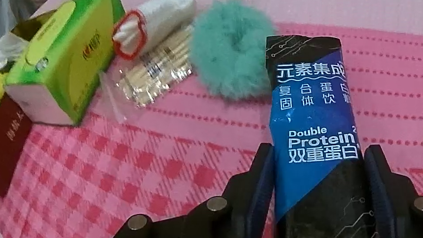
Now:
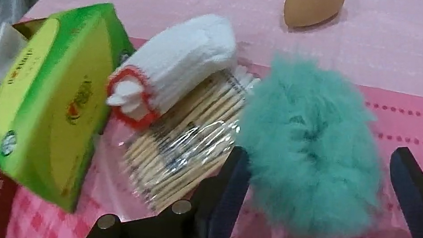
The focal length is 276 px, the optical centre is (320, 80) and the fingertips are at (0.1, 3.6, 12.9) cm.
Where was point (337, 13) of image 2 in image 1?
out of view
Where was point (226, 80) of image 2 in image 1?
[189, 23]
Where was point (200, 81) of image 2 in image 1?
[173, 27]
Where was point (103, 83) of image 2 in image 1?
[109, 33]
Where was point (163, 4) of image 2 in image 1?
out of view
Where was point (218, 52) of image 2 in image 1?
[183, 2]
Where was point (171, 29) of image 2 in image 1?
out of view
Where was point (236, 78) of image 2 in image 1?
[195, 22]
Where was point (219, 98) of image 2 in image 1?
[185, 34]
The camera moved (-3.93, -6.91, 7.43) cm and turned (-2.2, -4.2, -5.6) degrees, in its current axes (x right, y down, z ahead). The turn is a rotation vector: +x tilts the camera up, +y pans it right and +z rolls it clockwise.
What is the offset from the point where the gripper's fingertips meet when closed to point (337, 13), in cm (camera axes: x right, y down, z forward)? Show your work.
In image 1: out of view, so can't triangulate
Depth by eye ≈ 22.2 cm
Right of the camera = (x − centre x) × depth ÷ focal length = (337 − 320) × 22.2 ÷ 276 = 1.4 cm
Down from the camera = (y − centre y) × depth ÷ focal length = (13 − 80) × 22.2 ÷ 276 = -5.4 cm
Offset = (right, down, depth) − fingertips = (1.4, -5.4, 22.2) − (0.1, 3.6, 12.9) = (1.3, -9.0, 9.3) cm
Between the fingers? no
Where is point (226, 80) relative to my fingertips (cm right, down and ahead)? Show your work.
In image 1: (189, 23)
Lens distortion: too large to triangulate
Depth by eye ≈ 15.4 cm
Right of the camera ≈ -5.4 cm
Down from the camera ≈ 0.0 cm
Offset = (right, down, depth) − fingertips = (-5.4, 0.0, 15.4) − (0.1, 3.6, 12.9) = (-5.5, -3.6, 2.5) cm
Between the fingers? no
